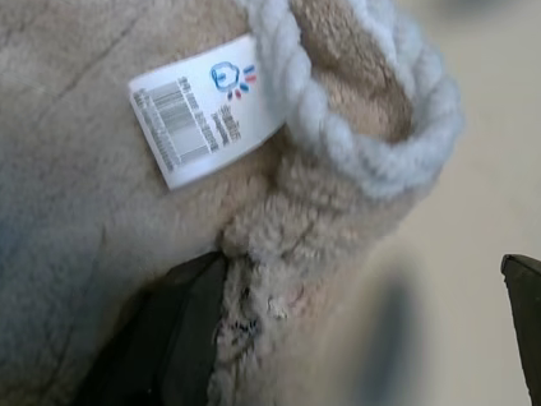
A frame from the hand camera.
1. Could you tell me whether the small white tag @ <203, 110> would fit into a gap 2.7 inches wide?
Yes
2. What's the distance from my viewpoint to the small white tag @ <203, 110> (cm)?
Around 11.1 centimeters
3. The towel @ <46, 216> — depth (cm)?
Around 9.9 centimeters
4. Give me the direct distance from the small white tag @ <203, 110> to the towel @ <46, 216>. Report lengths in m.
Around 0.039 meters
